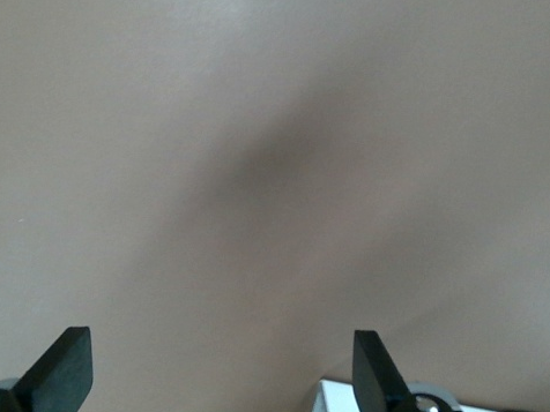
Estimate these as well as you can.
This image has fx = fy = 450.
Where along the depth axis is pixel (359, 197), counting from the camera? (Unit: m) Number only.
0.404

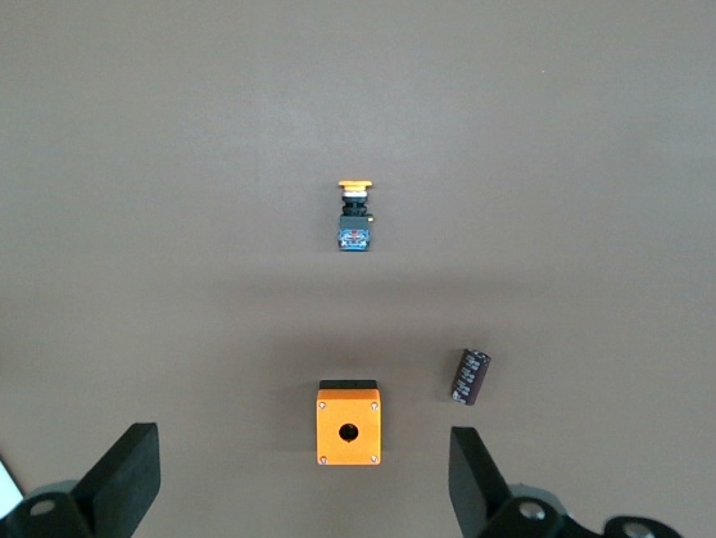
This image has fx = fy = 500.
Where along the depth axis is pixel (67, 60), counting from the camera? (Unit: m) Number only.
0.557

